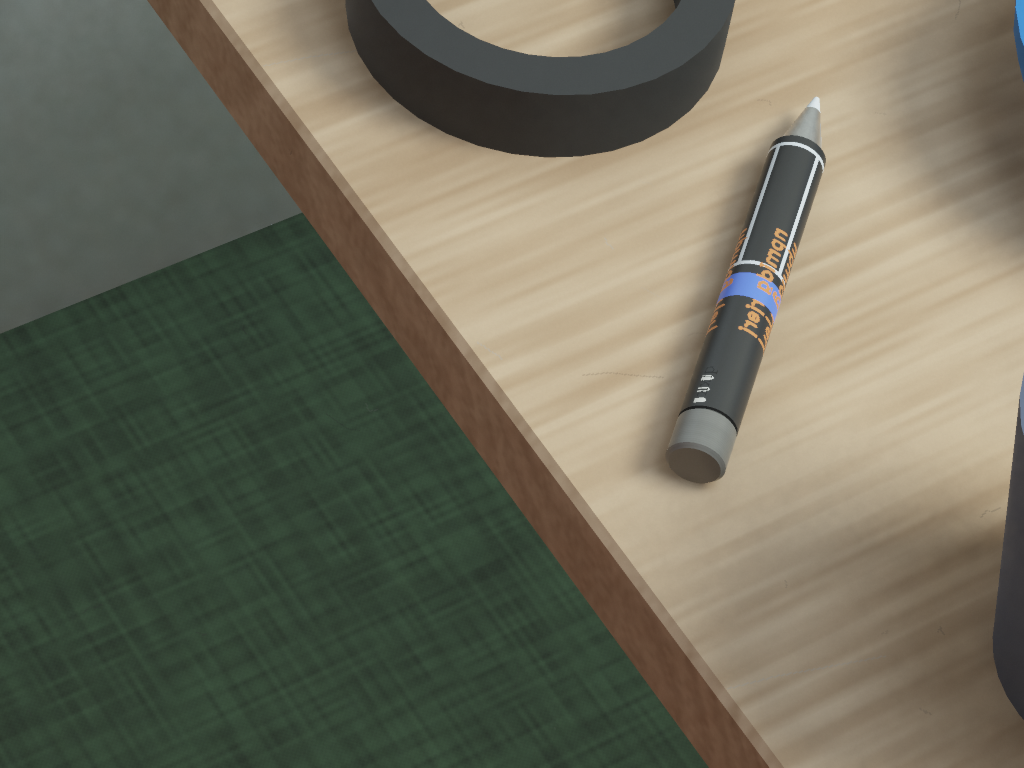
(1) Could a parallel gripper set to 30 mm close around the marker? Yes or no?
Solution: yes
